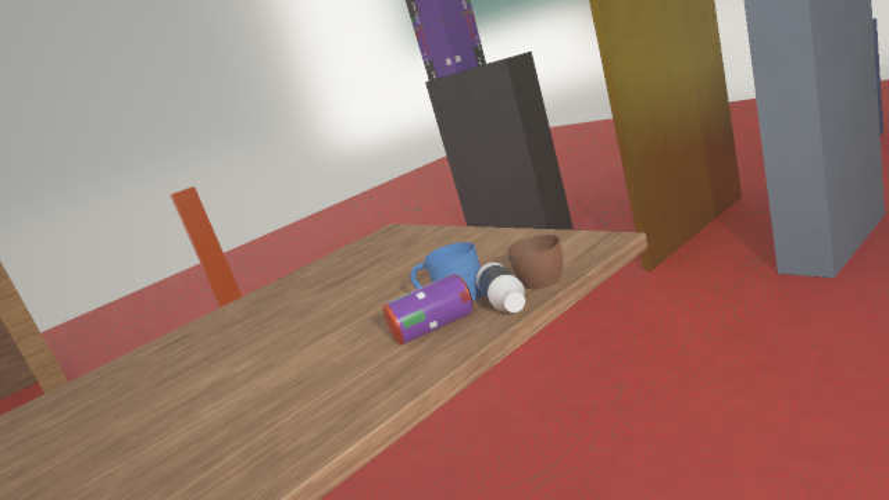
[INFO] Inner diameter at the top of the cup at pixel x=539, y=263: 8 centimeters
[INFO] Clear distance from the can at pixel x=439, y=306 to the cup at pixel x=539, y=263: 9 centimeters
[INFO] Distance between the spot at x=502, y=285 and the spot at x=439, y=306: 9 centimeters
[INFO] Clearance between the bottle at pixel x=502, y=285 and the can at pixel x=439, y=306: 2 centimeters
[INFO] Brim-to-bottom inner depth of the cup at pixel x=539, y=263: 6 centimeters
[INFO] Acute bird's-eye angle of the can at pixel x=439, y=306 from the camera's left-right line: 23 deg
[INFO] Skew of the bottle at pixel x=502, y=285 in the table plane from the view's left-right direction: 78 deg
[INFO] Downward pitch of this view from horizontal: 17 deg
